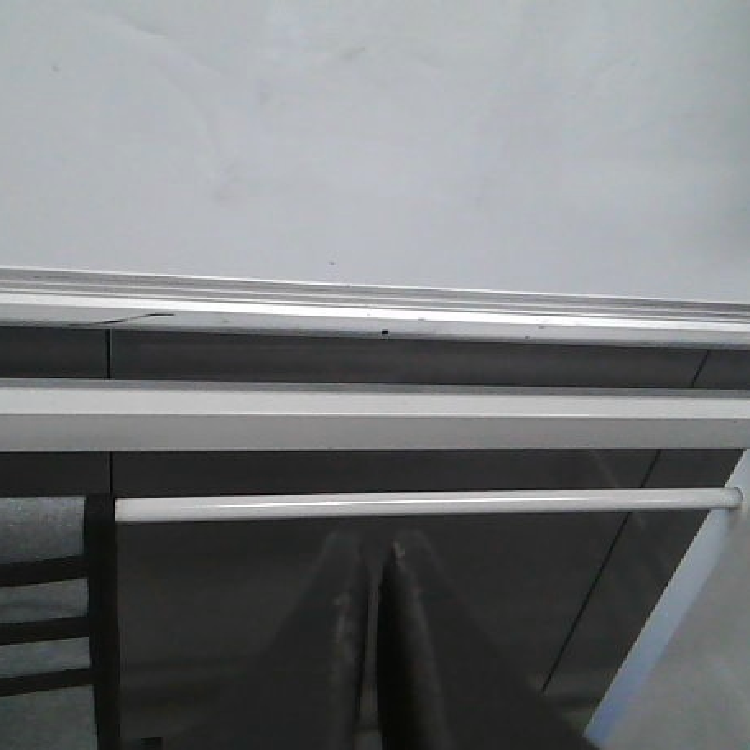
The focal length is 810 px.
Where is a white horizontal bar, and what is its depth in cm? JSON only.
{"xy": [614, 500], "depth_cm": 37.6}
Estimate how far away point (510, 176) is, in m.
0.266
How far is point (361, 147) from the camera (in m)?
0.250
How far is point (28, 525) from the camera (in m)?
0.319
